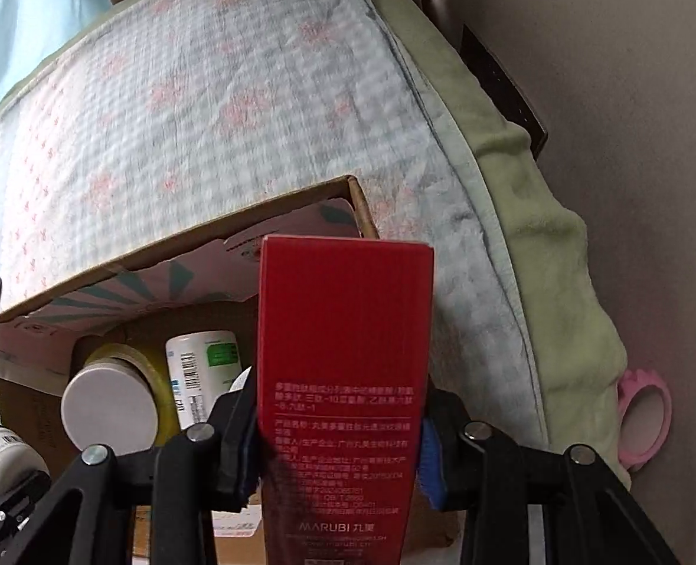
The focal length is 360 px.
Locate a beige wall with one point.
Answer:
(630,75)

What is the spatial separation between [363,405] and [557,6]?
43.2cm

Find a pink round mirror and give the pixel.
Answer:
(645, 414)

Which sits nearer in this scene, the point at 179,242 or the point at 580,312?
the point at 179,242

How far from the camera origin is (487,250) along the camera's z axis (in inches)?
9.06

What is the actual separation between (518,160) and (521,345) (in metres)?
0.153

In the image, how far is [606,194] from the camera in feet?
1.135

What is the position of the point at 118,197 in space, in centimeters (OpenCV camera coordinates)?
(-21.9, -8.0, 29.3)

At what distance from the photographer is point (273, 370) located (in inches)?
2.99

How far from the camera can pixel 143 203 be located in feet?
0.941

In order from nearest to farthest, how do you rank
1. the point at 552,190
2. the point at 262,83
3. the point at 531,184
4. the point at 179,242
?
the point at 179,242 < the point at 531,184 < the point at 262,83 < the point at 552,190

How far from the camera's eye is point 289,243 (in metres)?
0.077

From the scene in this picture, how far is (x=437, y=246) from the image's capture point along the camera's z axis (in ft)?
0.768

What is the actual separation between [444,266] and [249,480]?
0.624 feet

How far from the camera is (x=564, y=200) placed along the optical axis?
1.478 feet

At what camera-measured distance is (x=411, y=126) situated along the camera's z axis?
0.846 ft

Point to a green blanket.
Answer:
(559,234)

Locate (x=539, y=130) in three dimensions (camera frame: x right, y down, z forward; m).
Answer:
(0.272, -0.211, 0.429)

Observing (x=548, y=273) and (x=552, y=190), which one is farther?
(x=552, y=190)

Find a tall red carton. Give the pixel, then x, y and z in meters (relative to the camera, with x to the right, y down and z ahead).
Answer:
[344, 400], at (-0.001, 0.026, 0.077)

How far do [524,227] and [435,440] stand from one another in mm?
208
